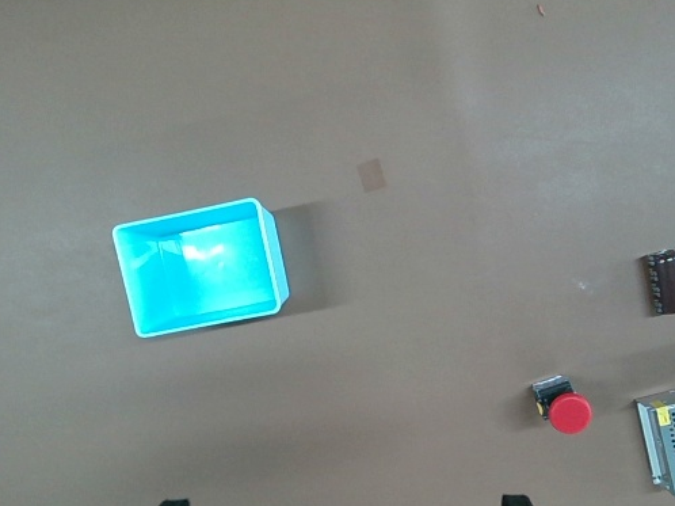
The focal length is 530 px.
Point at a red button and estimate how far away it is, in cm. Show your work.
Position in the image: (569, 413)
Endpoints: (549, 413), (591, 413)
Span in the image = 591 - 549 = 42 px
Actual span ≈ 3.9 cm
Depth = focal length × actual span / span in the image = 530 × 3.9 / 42 = 49.2 cm
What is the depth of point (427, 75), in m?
0.526
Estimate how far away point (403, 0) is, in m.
0.519
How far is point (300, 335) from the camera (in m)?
0.562
